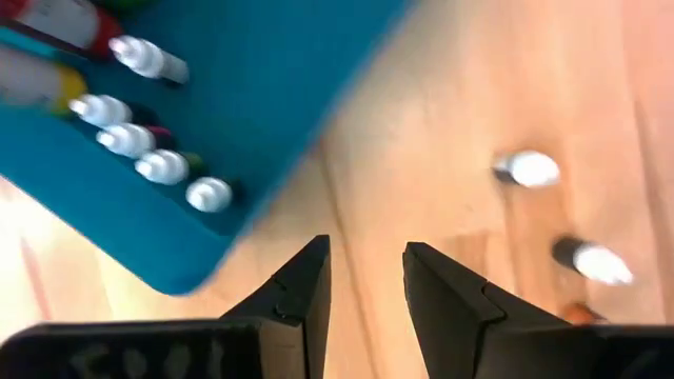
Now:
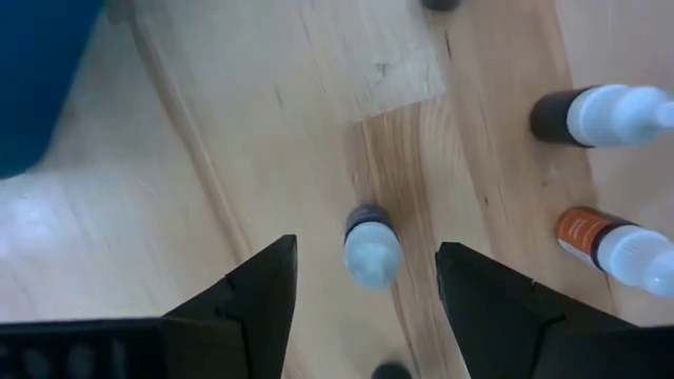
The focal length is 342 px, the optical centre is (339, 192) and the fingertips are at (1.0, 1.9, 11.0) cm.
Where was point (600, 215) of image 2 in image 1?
[589, 312]
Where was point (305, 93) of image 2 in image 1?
[423, 215]
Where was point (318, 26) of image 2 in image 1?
[437, 180]
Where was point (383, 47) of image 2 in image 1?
[472, 198]
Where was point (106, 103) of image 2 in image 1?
[297, 205]
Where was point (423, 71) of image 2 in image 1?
[493, 214]
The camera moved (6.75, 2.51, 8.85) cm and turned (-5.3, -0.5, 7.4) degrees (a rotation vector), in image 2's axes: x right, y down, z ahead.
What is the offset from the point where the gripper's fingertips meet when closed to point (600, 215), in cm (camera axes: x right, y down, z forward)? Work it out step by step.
In image 1: (589, 312)
Lens distortion: small, but there's too little parallax to triangulate reliably
Depth ≈ 11.9 cm
Right of the camera = (x − centre x) × depth / focal length = (600 − 339) × 11.9 / 342 = 9.1 cm
Down from the camera = (y − centre y) × depth / focal length = (215 − 192) × 11.9 / 342 = 0.8 cm
From the fingertips = (right, down, depth) − fingertips = (9.1, 0.8, 11.9) − (1.0, 1.9, 11.0) = (8.1, -1.1, 0.9) cm
If I closed now, would that point be between the fingertips? no
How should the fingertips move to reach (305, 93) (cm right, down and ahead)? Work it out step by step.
In image 1: (423, 215)
Lens distortion: small
With the camera's turn undone = (423, 215) rotated by (5.3, 0.5, -7.4) degrees = (426, 172)
Parallax in x = 426 − 305 = 121 px
Pixels from centre = 426 − 339 = 87 px
Depth = (focal length × move right − pixels from centre × move ahead) / parallax = (342 × 6.75 − 87 × 8.85) / 121 = (2308.5 − 769.95) / 121 = 1538.55 / 121 = 12.7 cm
Right of the camera = (x − centre x) × depth / focal length = (305 − 339) × 12.7 / 342 = -1.3 cm
Down from the camera = (y − centre y) × depth / focal length = (93 − 192) × 12.7 / 342 = -3.7 cm
From the fingertips = (right, down, depth) − fingertips = (-1.3, -3.7, 12.7) − (1.0, 1.9, 11.0) = (-2.3, -5.6, 1.7) cm
If I closed now, would that point be between the fingertips? no
